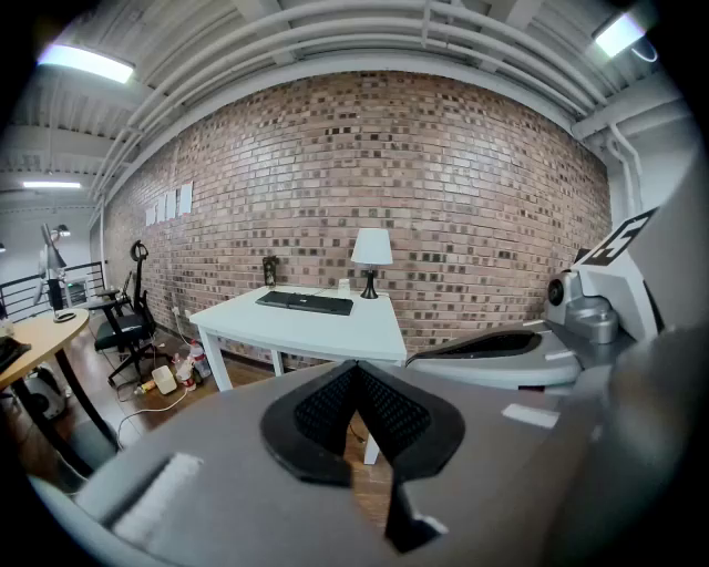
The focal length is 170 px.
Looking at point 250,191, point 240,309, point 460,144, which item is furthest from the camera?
point 250,191

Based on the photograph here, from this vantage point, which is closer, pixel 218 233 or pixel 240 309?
pixel 240 309

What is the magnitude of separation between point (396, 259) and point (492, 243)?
0.65 m

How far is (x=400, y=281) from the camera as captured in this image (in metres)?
0.99

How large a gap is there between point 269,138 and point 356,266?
110.4 cm

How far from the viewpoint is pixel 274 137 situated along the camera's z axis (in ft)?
2.92

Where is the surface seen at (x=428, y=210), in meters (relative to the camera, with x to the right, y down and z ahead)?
(0.433, -0.411, 0.892)

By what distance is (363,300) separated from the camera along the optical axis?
849mm

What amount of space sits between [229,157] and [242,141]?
6.29 inches

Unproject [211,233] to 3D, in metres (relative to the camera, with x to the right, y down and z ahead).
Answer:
(-1.144, -0.385, 1.073)

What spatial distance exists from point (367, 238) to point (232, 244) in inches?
39.75

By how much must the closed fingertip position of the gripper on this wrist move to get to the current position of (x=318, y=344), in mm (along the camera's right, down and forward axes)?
(-108, 126, 337)

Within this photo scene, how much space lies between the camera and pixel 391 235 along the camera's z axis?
943 millimetres

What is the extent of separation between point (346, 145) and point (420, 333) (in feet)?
4.24

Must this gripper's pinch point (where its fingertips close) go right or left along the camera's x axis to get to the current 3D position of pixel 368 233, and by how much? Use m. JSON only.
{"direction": "right", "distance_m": 0.060}

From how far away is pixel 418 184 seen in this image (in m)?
0.87

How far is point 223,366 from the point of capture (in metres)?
0.63

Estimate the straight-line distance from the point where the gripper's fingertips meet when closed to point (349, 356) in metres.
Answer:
0.36

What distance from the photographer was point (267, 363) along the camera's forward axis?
4.084ft

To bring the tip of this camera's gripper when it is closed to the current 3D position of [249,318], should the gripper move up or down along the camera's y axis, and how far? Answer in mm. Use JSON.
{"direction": "down", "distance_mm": 89}

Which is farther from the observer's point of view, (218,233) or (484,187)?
(218,233)

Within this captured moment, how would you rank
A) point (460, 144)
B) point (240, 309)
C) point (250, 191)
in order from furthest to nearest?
1. point (250, 191)
2. point (460, 144)
3. point (240, 309)

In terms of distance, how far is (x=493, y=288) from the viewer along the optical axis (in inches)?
36.35

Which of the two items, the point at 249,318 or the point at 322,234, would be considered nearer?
the point at 249,318

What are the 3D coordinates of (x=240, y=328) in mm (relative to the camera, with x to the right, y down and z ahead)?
(-379, 159, 489)

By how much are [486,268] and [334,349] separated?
41.48 inches

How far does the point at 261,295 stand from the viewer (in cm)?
85.2
